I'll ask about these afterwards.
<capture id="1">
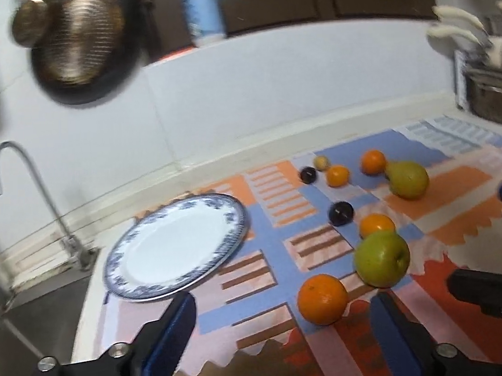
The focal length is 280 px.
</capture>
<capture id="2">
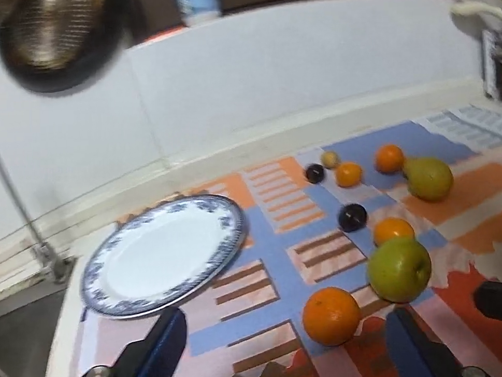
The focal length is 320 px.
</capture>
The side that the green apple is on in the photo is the right.
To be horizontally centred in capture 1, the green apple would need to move left.
